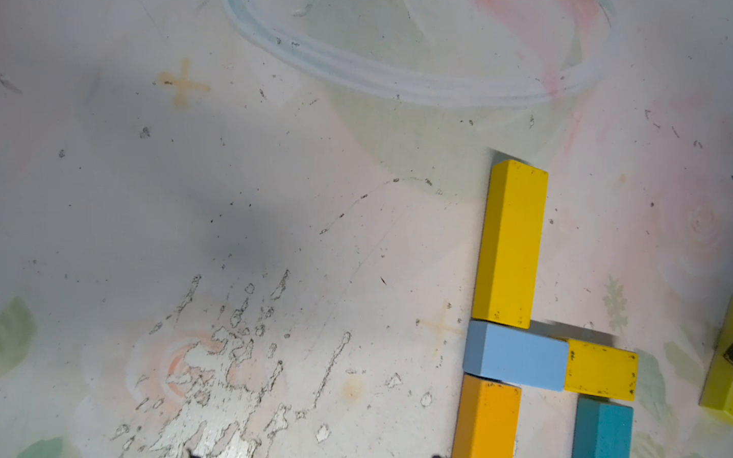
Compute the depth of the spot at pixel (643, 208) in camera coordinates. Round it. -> 0.28 meters.
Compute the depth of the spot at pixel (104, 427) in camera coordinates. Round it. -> 0.13 meters.
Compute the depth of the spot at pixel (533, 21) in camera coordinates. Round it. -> 0.26 meters.
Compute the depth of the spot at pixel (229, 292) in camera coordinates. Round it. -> 0.16 meters.
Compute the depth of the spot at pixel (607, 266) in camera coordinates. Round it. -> 0.26 meters.
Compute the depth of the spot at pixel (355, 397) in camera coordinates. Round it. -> 0.18 meters.
